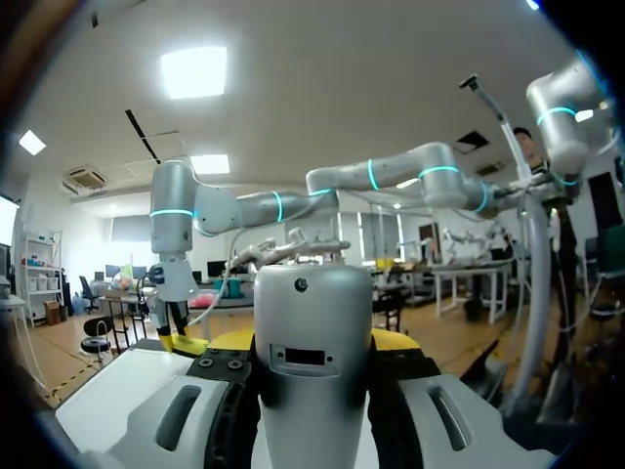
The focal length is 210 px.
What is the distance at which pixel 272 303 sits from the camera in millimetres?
74

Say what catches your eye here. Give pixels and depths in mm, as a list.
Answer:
- probe (313,342): 69 mm

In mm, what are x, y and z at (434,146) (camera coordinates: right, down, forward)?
(323, -266, 464)

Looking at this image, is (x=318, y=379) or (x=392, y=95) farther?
(x=392, y=95)

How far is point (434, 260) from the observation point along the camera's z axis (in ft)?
15.056

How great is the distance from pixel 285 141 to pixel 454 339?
327.3cm

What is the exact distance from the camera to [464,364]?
122.5cm

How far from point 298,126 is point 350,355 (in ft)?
8.683

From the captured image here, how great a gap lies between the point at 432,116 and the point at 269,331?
9.354ft

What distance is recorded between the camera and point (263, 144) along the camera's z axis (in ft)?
8.399

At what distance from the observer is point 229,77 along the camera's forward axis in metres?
1.308

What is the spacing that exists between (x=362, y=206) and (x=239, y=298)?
4.233 meters

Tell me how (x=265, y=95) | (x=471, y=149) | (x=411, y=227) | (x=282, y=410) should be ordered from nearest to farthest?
(x=282, y=410)
(x=265, y=95)
(x=471, y=149)
(x=411, y=227)

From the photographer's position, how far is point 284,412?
65mm

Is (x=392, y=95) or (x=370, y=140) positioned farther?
(x=370, y=140)

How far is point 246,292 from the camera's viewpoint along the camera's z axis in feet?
6.196

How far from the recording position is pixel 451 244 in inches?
118.87

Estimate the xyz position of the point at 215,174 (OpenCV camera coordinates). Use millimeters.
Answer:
(-1786, -1178, 3175)
